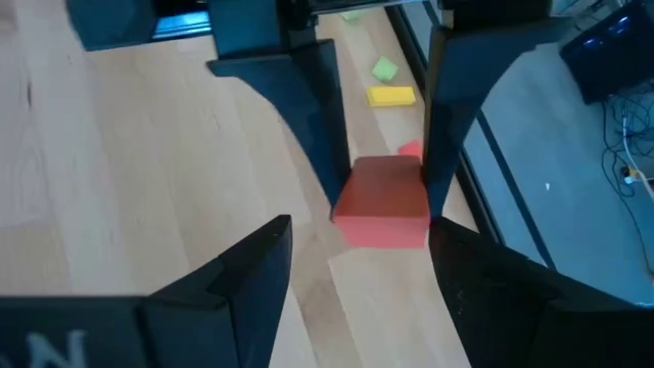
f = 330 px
To point right at the red block @ (382, 205), I need to shift 10 mm right and 7 mm up.
The forward offset of the red block @ (382, 205) from the gripper's fingertips along the approach axis is 12 mm.
Depth-wise, along the approach, the light green block @ (384, 71) lies in front of the fingers by 423 mm.
To grasp the light green block @ (384, 71), the jaws have to slide right.
